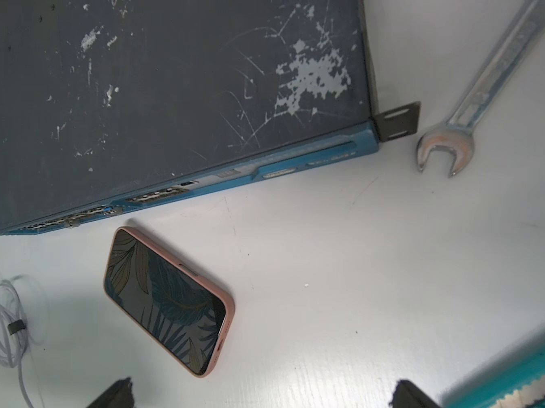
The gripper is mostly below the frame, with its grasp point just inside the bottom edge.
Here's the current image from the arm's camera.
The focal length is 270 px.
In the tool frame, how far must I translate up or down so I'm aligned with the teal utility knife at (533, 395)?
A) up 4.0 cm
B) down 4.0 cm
B) down 4.0 cm

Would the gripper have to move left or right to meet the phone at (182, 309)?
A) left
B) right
A) left

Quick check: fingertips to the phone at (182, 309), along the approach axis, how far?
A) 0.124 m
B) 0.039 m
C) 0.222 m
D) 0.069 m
A) 0.124 m

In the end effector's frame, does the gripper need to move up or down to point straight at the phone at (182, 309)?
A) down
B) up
A) down

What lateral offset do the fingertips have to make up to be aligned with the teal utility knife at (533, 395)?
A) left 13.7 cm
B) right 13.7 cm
B) right 13.7 cm

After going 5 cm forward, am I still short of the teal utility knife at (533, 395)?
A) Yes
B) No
B) No

